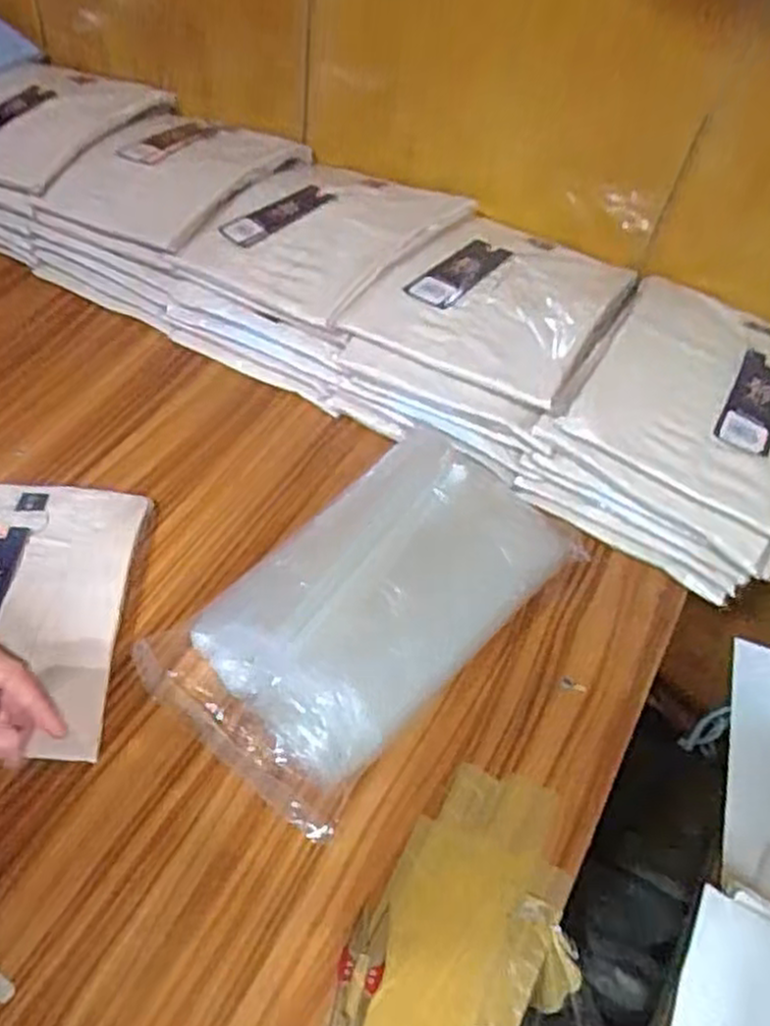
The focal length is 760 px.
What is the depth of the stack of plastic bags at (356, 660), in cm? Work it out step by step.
Edges: (477, 459), (217, 755)
Physical size ≈ 30.8 cm
Size in the image = √((477 - 217)² + (755 - 459)²) = 394 px
Depth = focal length · physical size / size in the image = 760 · 30.8 / 394 = 59.4 cm
